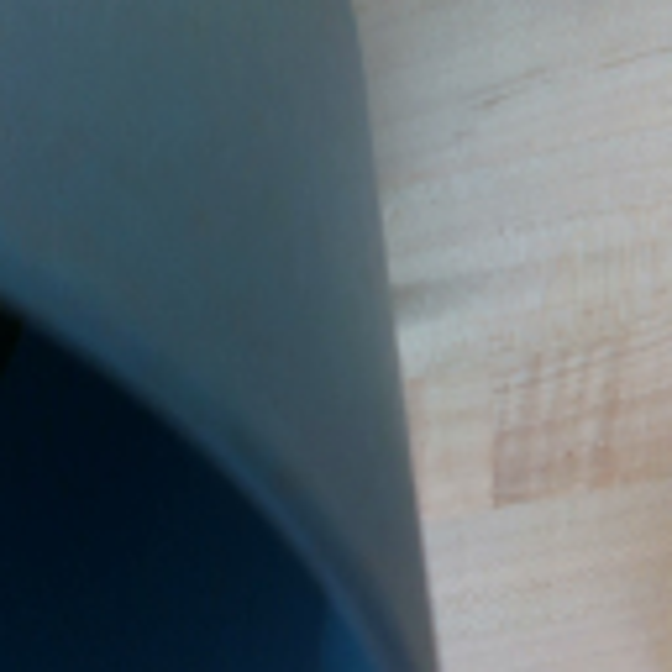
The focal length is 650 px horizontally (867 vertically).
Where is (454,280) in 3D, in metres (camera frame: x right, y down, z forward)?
(0.024, -0.008, 0.134)

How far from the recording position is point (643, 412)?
0.147 m

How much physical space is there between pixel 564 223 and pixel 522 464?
0.149 ft

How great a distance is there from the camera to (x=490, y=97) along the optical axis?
12.5cm

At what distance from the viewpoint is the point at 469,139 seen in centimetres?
12.8

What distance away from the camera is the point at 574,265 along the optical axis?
0.133 metres

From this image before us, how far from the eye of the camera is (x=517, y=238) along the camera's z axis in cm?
13.1

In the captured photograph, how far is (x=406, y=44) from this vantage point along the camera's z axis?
0.400 ft

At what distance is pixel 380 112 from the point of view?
12.6cm

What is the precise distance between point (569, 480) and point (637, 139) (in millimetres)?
61

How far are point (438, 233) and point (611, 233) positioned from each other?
34 mm

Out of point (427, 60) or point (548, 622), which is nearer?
point (427, 60)

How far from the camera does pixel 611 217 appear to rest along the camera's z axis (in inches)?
5.12

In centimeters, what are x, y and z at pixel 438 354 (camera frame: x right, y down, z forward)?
(2.2, 0.3, 14.1)

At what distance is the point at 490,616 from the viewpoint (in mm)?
170

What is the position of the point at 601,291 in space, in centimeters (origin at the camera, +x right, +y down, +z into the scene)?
(5.5, -0.7, 13.6)

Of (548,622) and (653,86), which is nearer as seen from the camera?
(653,86)

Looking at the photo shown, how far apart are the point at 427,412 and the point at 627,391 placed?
0.044 metres

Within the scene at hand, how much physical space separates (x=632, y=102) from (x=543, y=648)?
10.8 centimetres

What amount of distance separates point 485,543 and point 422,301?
5.2cm

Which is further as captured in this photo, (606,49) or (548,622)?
(548,622)
